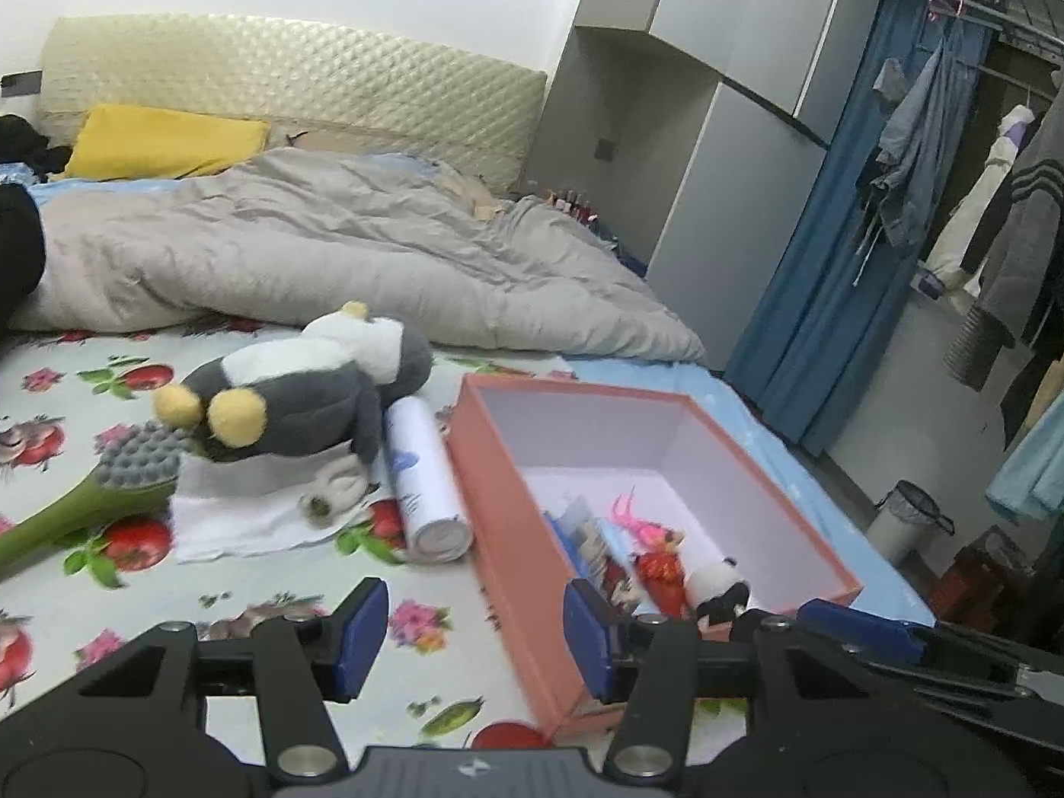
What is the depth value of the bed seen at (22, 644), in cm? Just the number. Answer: 31.0
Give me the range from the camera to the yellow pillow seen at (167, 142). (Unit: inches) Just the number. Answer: 52.7
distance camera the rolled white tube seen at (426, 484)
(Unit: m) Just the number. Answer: 0.520
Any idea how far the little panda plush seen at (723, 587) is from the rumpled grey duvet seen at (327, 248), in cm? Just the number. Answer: 69.3
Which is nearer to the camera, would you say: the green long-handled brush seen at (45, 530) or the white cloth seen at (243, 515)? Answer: green long-handled brush
